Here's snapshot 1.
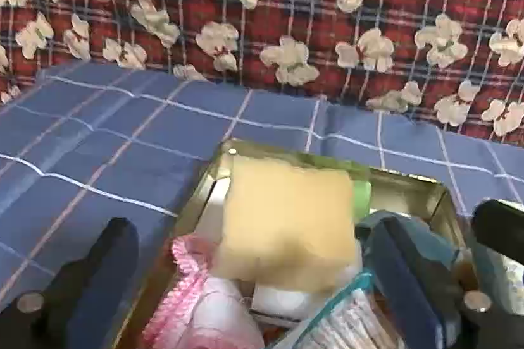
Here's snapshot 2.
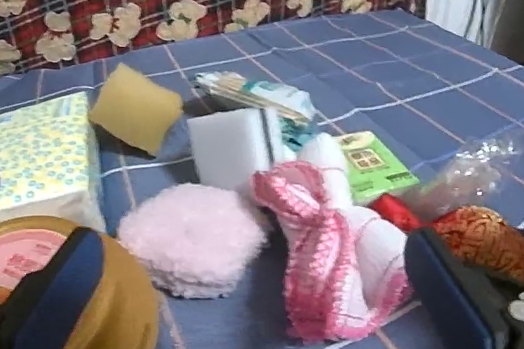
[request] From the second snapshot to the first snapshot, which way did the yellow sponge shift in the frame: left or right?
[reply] right
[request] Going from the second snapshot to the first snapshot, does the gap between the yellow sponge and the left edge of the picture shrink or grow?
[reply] grow
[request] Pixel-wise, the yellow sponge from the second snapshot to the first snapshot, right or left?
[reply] right
